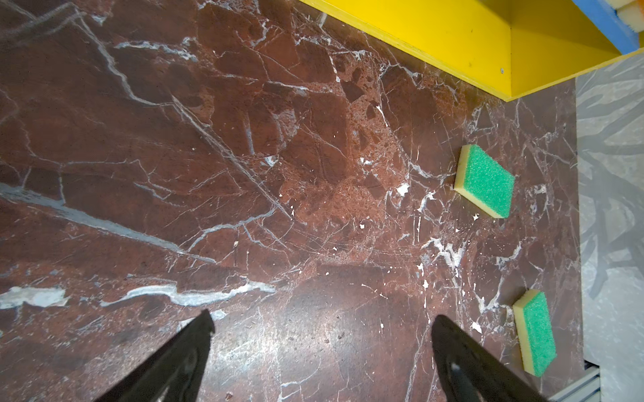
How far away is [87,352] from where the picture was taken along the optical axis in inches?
6.18

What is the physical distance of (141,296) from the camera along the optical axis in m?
0.17

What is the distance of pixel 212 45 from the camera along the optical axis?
0.20 m

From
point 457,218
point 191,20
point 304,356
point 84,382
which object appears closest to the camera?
point 84,382

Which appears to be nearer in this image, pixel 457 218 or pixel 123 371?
pixel 123 371

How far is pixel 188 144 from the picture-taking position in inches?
7.40

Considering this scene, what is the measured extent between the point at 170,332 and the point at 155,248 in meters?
0.06

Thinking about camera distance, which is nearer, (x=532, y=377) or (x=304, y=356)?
(x=304, y=356)

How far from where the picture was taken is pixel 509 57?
1.305 ft

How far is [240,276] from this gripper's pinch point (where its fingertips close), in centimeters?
12.9

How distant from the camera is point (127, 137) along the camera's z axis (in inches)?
6.75

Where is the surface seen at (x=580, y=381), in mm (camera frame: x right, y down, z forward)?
(575, 375, 495)

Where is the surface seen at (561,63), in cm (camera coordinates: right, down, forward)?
(36.7, -19.5, 34.2)

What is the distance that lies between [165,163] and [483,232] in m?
0.44

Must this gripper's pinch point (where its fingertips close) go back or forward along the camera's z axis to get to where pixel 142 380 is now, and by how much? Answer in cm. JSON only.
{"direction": "back", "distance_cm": 3.3}

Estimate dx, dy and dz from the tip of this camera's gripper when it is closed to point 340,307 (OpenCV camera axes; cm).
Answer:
(2.2, 5.8, 14.9)

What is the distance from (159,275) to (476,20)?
0.53 meters

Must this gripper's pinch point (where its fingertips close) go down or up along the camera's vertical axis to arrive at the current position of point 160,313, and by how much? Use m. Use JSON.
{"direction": "down", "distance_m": 0.033}

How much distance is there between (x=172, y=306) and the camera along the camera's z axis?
7.07 inches

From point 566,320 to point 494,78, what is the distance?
1.650 ft

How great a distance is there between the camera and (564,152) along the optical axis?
0.52 meters

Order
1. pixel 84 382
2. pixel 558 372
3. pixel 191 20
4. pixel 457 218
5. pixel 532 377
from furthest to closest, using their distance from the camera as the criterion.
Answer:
pixel 558 372 > pixel 532 377 > pixel 457 218 > pixel 191 20 > pixel 84 382

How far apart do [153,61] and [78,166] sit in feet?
0.30

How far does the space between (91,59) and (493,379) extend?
0.28 m

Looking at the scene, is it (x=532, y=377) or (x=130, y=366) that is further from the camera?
(x=532, y=377)

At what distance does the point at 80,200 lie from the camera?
159 millimetres

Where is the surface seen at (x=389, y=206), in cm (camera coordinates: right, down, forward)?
(8.7, 0.8, 28.1)
